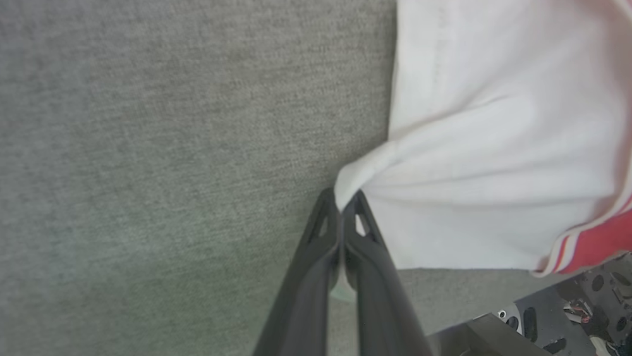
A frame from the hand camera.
- Along the viewing direction, how far away is pixel [268, 298], in centimeters? Roughly is fine.
- 11 centimeters
- Kindly provide the distance between pixel [370, 348] and pixel [376, 174]. (Unit: centimeters) Roughly is fine.
- 5 centimeters
- Would you say pixel [370, 348] lies more than 15 centimeters from where the camera is? Answer yes or no.
- no
- Does pixel [136, 246] or pixel [486, 328] sit farther from the camera?
- pixel [486, 328]
- Let me know the depth of pixel [86, 83]. (Unit: centimeters) Roughly is fine.
- 8 centimeters
